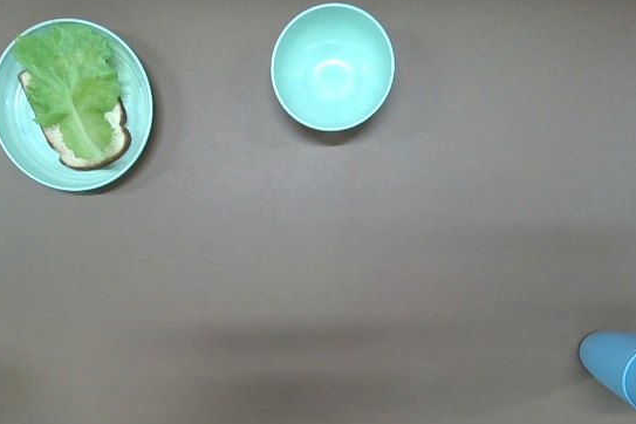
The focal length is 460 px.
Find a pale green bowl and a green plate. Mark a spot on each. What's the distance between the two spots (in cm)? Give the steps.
Pale green bowl: pixel (333, 56), depth ≈ 53.3 cm
Green plate: pixel (24, 143), depth ≈ 56.0 cm
Difference in the image plane ≈ 39.3 cm
Depth difference = 56.0 − 53.3 = 2.7 cm
Distance = √(difference in the image plane² + depth difference²) = √(39.3² + 2.7²) = 39.4 cm
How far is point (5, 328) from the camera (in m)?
0.60
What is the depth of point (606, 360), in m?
0.51
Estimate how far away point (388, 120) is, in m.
0.55
